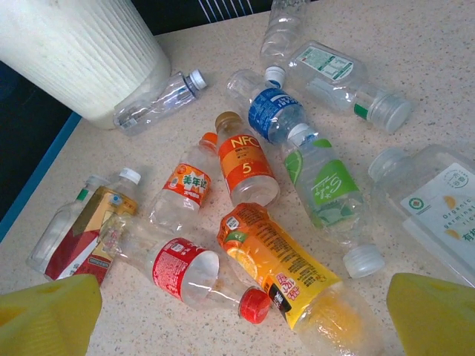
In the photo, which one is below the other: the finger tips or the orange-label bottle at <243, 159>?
the finger tips
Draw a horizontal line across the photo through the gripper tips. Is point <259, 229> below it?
no
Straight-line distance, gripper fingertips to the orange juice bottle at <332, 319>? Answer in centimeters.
17.2
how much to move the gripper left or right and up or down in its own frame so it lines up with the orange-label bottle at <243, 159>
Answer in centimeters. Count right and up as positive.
0.3, -5.6
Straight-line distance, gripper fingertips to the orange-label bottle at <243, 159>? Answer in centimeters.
25.3
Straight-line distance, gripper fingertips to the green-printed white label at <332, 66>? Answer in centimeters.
33.2
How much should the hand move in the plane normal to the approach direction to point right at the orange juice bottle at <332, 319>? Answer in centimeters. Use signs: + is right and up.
7.2, -12.8
